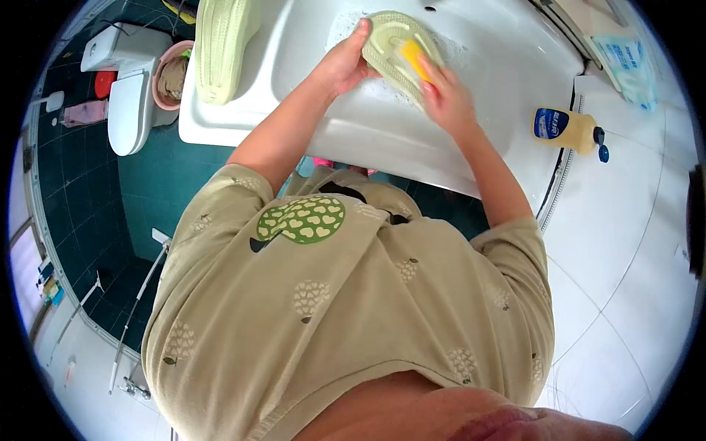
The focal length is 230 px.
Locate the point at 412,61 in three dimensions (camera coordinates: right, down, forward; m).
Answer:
(0.081, -0.238, 0.267)

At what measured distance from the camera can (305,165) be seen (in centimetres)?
125.4

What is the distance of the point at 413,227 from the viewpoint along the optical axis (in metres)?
0.261

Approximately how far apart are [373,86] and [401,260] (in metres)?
0.368

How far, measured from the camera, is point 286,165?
11.53 inches

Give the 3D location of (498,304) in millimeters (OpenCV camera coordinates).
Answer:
(139, 82, 183)

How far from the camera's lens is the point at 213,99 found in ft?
0.873

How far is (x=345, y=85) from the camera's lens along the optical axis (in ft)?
0.956

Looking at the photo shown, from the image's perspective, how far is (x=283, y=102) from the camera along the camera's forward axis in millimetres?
270

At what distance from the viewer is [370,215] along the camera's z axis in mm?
219

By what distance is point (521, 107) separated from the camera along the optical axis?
35.3 cm

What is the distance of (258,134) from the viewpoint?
260 mm

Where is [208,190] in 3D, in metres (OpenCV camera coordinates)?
(-0.171, -0.036, 0.218)
